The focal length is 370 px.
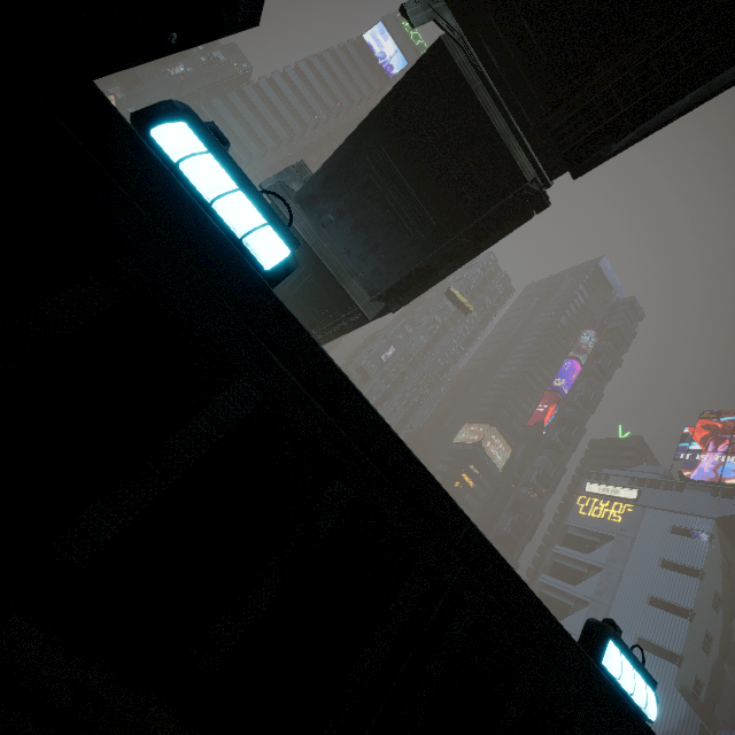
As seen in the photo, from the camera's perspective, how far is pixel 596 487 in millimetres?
71438

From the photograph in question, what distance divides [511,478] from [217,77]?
90754 millimetres

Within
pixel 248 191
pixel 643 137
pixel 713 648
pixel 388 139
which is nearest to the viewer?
pixel 248 191

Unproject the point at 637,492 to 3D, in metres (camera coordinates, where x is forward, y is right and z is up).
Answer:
(65.56, 48.25, -22.23)

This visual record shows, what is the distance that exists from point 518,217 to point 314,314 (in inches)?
352

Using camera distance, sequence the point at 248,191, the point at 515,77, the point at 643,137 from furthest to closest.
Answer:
the point at 515,77
the point at 643,137
the point at 248,191

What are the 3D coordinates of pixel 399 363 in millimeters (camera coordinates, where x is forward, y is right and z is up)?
(70062, 6021, 766)

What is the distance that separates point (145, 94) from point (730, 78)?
69.8 meters

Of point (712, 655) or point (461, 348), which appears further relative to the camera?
point (461, 348)

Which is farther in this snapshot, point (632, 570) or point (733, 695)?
point (733, 695)

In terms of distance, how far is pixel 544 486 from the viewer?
78.0m

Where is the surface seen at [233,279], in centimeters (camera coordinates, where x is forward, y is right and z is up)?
(245, -89, 58)

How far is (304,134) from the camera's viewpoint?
62.3m

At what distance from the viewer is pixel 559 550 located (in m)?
66.9

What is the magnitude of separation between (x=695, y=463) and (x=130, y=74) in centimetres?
10938

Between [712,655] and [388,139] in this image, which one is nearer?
[388,139]

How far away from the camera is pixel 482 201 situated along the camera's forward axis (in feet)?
34.7

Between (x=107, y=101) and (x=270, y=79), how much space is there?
72.6 metres

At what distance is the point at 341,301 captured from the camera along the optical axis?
1402cm

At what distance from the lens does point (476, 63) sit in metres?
9.44

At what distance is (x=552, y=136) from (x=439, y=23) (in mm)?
4092

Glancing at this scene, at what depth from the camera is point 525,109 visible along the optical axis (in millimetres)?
9547

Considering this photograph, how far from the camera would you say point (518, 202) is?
10469 millimetres
